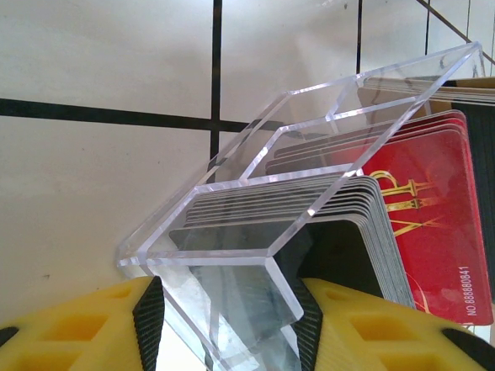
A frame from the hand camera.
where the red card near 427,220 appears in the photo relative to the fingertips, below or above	above
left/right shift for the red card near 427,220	right: 6.2 centimeters
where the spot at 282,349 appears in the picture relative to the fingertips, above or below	below
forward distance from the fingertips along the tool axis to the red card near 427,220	1.7 centimeters
